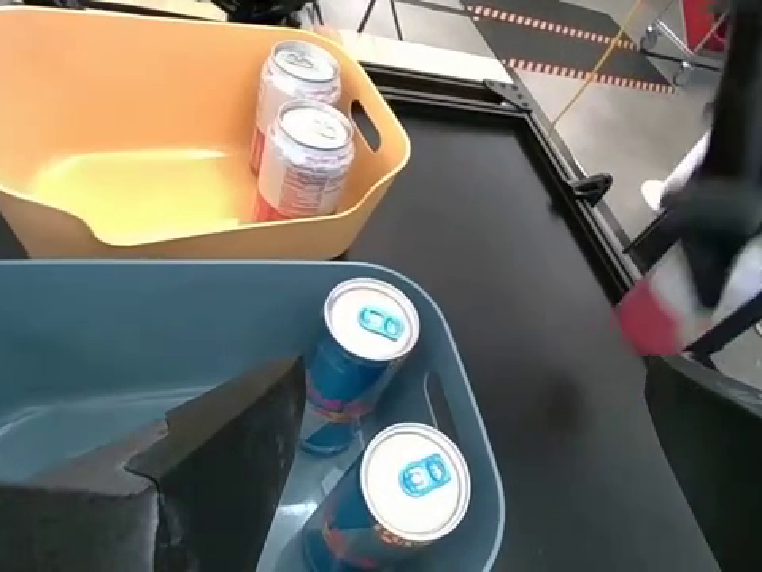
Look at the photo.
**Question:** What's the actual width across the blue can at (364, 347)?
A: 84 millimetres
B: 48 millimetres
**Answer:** B

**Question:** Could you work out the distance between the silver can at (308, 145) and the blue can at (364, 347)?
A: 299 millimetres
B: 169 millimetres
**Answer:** B

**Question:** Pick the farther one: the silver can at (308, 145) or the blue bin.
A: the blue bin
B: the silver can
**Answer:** B

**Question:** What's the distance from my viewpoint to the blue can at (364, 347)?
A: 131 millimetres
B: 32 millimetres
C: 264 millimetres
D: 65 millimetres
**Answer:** C

